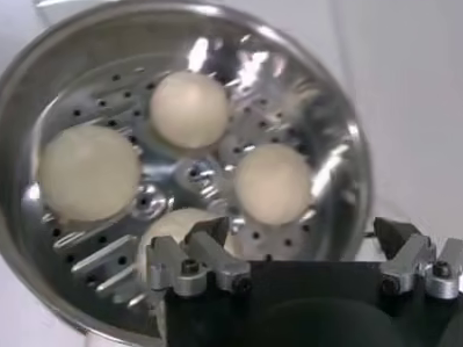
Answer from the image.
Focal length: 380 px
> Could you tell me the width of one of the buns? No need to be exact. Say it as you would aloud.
Seven centimetres
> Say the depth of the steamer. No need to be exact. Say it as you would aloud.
Twenty-seven centimetres
